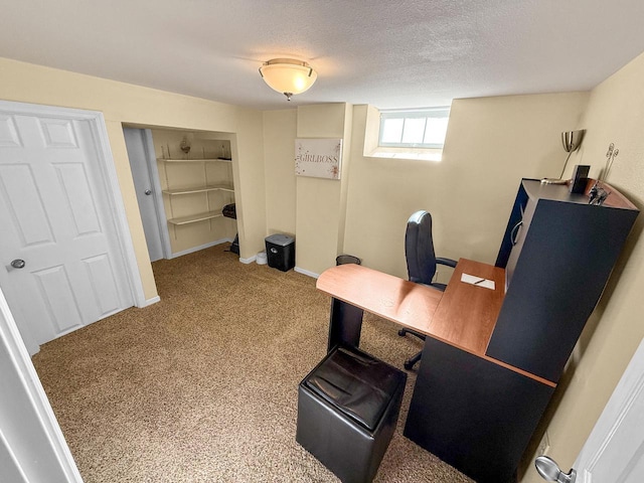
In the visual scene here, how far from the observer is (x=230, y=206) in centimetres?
418

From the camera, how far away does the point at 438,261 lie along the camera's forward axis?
2363 millimetres

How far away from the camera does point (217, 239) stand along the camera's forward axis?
4699 millimetres

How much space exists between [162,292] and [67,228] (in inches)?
45.3

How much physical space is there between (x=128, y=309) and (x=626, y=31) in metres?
4.09

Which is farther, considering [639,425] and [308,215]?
[308,215]

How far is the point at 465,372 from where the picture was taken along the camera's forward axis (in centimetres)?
131

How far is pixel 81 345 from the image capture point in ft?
7.25

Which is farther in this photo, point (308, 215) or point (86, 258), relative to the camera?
point (308, 215)

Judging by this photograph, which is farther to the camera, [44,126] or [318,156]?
[318,156]

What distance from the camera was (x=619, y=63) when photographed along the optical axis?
1.34 metres

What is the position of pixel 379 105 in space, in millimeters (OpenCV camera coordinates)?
(641, -1510, 2748)

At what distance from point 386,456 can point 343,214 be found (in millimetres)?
2439

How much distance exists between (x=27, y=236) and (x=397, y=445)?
320 centimetres

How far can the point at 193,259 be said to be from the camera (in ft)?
13.2

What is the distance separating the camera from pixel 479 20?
99 cm

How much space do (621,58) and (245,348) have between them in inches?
123

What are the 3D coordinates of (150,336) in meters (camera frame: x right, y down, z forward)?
(-1.63, 0.90, 2.35)

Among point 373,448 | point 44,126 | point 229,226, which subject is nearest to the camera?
point 373,448

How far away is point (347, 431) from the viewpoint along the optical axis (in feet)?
4.12

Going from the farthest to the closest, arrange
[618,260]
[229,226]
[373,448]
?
[229,226] > [373,448] > [618,260]

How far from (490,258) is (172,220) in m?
4.26

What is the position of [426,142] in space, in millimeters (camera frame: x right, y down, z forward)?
(1191, -1133, 2836)
